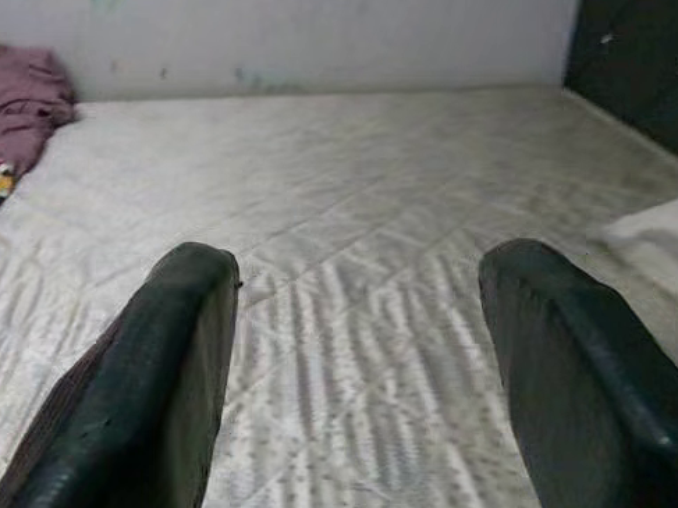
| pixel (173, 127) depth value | 1.203 meters |
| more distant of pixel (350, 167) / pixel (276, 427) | pixel (350, 167) |
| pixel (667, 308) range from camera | 0.735 meters |
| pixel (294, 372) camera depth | 0.622 meters |
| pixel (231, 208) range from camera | 0.914 meters |
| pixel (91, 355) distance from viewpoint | 0.068 meters |
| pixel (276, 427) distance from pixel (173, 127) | 0.836 meters |
